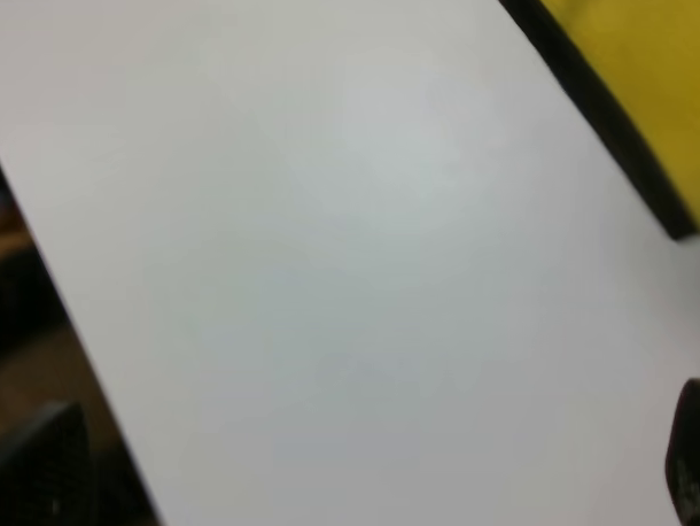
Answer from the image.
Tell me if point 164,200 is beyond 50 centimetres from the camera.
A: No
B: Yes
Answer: A
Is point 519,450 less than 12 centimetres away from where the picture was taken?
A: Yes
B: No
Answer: B
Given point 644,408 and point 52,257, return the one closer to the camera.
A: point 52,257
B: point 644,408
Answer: B
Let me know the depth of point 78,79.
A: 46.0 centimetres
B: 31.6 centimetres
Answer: B
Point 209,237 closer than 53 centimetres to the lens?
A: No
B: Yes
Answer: B
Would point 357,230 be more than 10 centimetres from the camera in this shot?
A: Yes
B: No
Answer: A
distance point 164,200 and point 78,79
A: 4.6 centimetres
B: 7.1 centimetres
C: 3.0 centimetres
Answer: B
